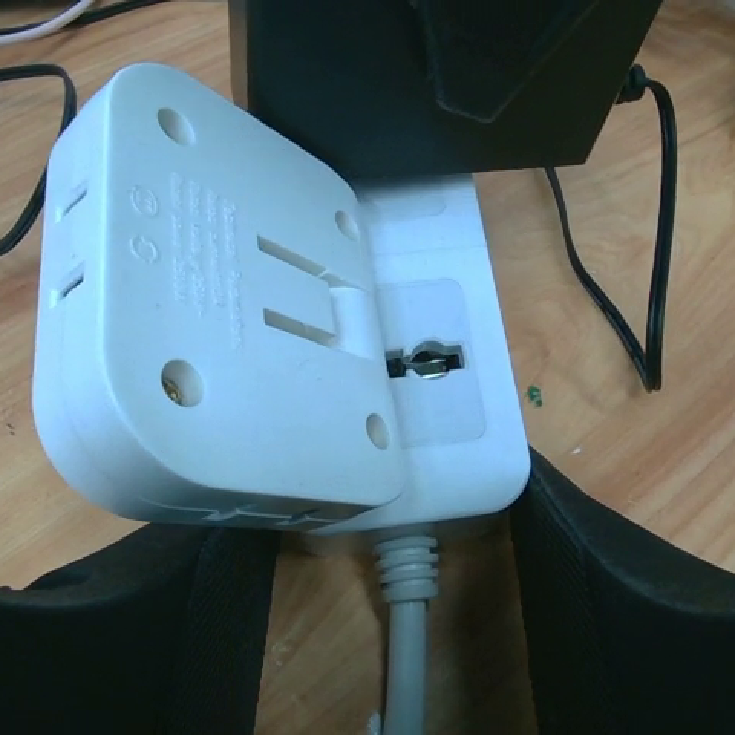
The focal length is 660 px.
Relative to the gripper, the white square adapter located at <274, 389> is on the left.
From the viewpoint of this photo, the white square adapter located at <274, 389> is 90 millimeters away.
